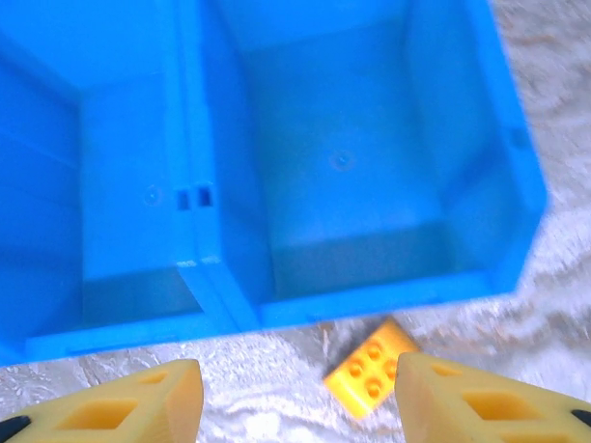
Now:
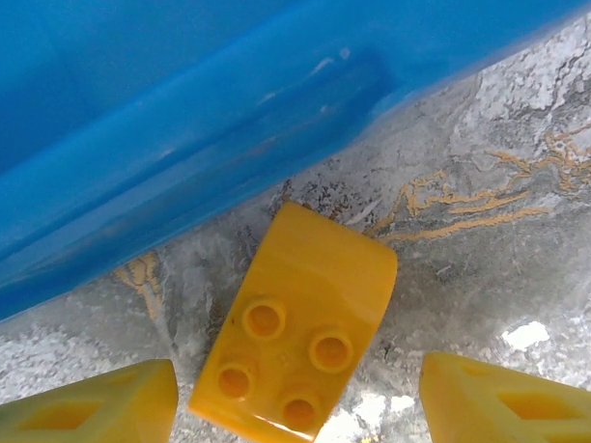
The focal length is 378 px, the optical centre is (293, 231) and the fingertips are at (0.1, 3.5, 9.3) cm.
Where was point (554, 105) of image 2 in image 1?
[500, 316]
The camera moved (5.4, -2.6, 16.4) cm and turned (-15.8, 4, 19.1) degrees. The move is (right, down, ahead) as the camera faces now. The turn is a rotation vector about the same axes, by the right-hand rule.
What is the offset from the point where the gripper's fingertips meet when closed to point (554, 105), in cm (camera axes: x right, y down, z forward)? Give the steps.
Match in image 1: (500, 316)
Lens distortion: small
With the camera's turn undone = (500, 316) rotated by (15.8, -4, -19.1) degrees = (466, 146)
Parallax in x = 466 - 554 = -88 px
Pixels from centre = 466 - 293 = 173 px
Depth = (focal length * move right - pixels from centre * move ahead) / parallax = (378 * 5.4 - 173 * 16.4) / (-88) = (2041.2 - 2837.2) / (-88) = -796 / (-88) = 9.0 cm
Right of the camera = (x - centre x) * depth / focal length = (554 - 293) * 9.0 / 378 = 6.2 cm
Down from the camera = (y - centre y) * depth / focal length = (105 - 231) * 9.0 / 378 = -3.0 cm
From the fingertips = (right, down, depth) - fingertips = (6.2, -3.0, 9.0) - (0.1, 3.5, 9.3) = (6.1, -6.5, -0.3) cm
Is that point where the fingertips would close? no
